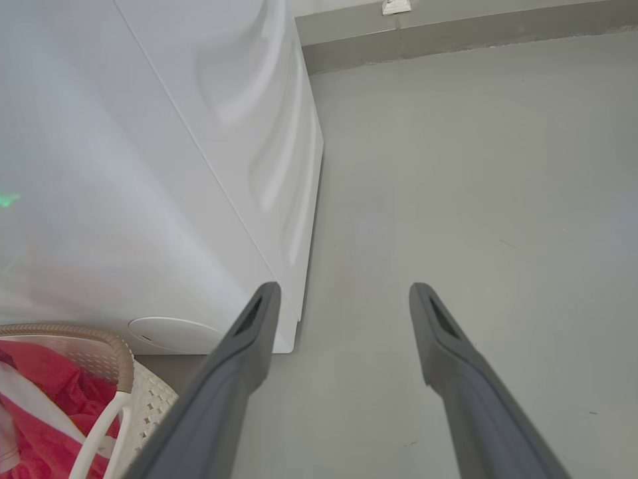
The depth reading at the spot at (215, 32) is 10.3 in.
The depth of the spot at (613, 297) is 14.7 in.
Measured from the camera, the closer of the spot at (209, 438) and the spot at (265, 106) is the spot at (209, 438).
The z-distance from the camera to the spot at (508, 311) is 15.5 in.
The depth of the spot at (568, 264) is 16.4 in.
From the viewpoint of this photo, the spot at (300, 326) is 17.3 in away.
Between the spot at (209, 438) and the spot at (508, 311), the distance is 16.9 in.
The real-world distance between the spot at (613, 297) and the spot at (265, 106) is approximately 18.5 in.
